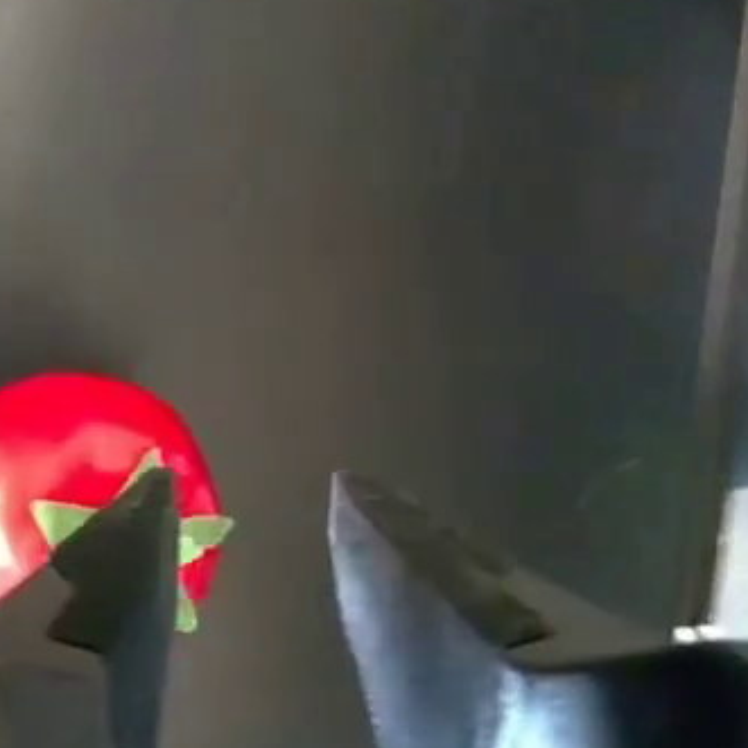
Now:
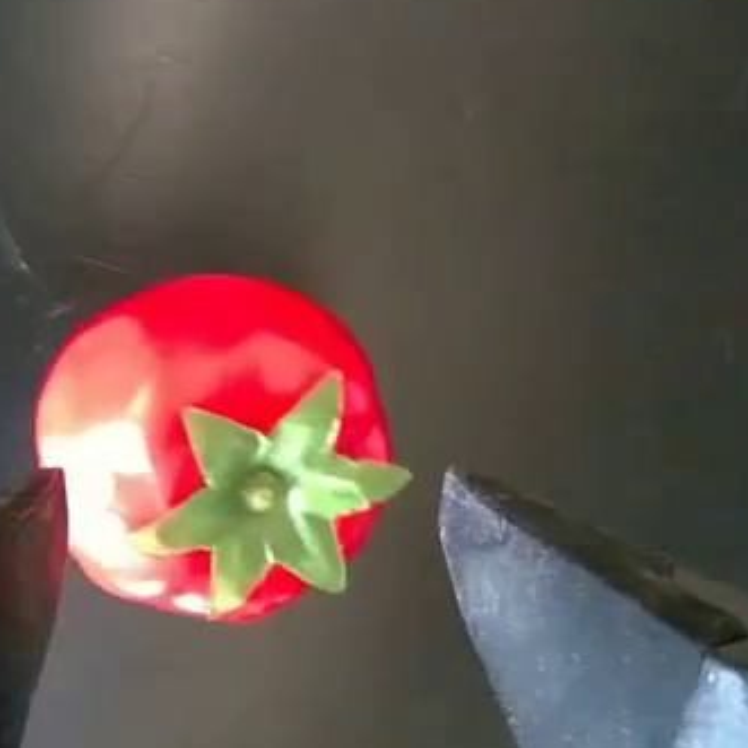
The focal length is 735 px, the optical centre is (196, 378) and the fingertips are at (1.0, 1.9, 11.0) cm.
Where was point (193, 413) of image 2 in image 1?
[41, 505]
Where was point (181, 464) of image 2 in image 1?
[37, 551]
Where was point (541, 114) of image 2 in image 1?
[302, 198]
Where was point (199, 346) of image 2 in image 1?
[39, 444]
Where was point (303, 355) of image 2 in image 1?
[128, 435]
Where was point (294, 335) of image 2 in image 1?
[118, 419]
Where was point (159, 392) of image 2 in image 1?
[9, 490]
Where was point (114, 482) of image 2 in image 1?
out of view
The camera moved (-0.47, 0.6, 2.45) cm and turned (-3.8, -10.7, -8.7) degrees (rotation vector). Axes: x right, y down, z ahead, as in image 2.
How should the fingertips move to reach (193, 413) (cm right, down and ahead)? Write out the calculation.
Match in image 1: (41, 505)
Lens distortion: small
With the camera's turn undone = (41, 505) rotated by (3.8, 10.7, 8.7) degrees = (168, 439)
Disparity in y = 439 - 413 = 26 px
Pixels from centre = 439 - 378 = 61 px
Depth = (focal length × move down - pixels from centre × move ahead) / disparity = (735 × 0.6 - 61 × 2.45) / 26 = (441 - 149.45) / 26 = 291.55 / 26 = 11.2 cm
Right of the camera = (x - centre x) × depth / focal length = (193 - 196) × 11.2 / 735 = 0.0 cm
Down from the camera = (y - centre y) × depth / focal length = (413 - 378) × 11.2 / 735 = 0.5 cm
Offset = (right, down, depth) - fingertips = (0.0, 0.5, 11.2) - (1.0, 1.9, 11.0) = (-1.0, -1.4, 0.2) cm
Between the fingers? maybe
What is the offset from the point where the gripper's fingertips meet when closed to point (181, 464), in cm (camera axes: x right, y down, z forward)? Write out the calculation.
Match in image 1: (37, 551)
Lens distortion: small
With the camera's turn undone = (37, 551) rotated by (3.8, 10.7, 8.7) degrees = (158, 482)
Disparity in x = 158 - 181 = -23 px
Pixels from centre = 158 - 196 = -38 px
Depth = (focal length × move right - pixels from centre × move ahead) / disparity = (735 × (-0.47) - (-38) × 2.45) / (-23) = (-345.45 - (-93.1)) / (-23) = -252.35 / (-23) = 11.0 cm
Right of the camera = (x - centre x) × depth / focal length = (181 - 196) × 11.0 / 735 = -0.2 cm
Down from the camera = (y - centre y) × depth / focal length = (464 - 378) × 11.0 / 735 = 1.3 cm
Offset = (right, down, depth) - fingertips = (-0.2, 1.3, 11.0) - (1.0, 1.9, 11.0) = (-1.2, -0.6, 0.0) cm
Between the fingers? yes
